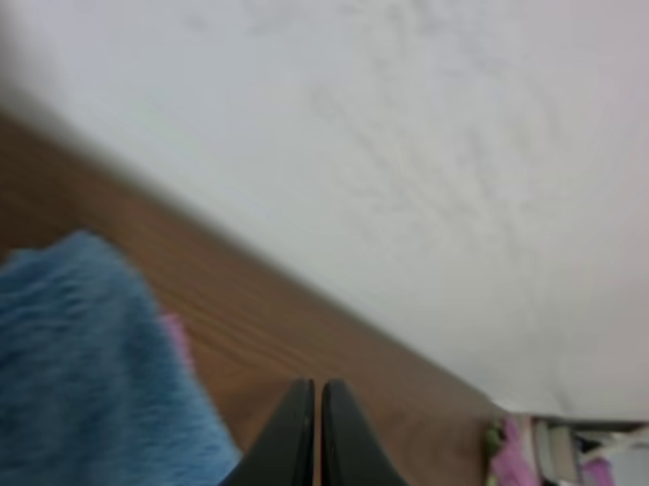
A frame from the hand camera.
Determine whether the spot at pixel (x=444, y=88) is located at a distance greater than 0.1 m from the camera. Format: JSON -> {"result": true}
which one is more distant the spot at pixel (x=11, y=101) or the spot at pixel (x=448, y=258)
Format: JSON -> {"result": "spot at pixel (x=448, y=258)"}
What distance separates the spot at pixel (x=14, y=316) from the camera in metres? A rough figure will do. Format: JSON -> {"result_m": 0.14}
Measure the straight-line distance from the spot at pixel (x=444, y=88) to the spot at pixel (x=14, y=316). Use metres. A rough figure will do. Format: JSON -> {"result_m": 0.20}
How far from the camera would you say the spot at pixel (x=92, y=354) is in metres? A rough figure will do. Format: JSON -> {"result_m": 0.16}
i need the depth for the spot at pixel (x=65, y=78)
Use metres. A rough figure will do. Format: JSON -> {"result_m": 0.18}
Tell me the distance from the viewpoint to the spot at pixel (x=195, y=358). Use metres. A rough figure will do. Format: JSON -> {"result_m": 0.23}
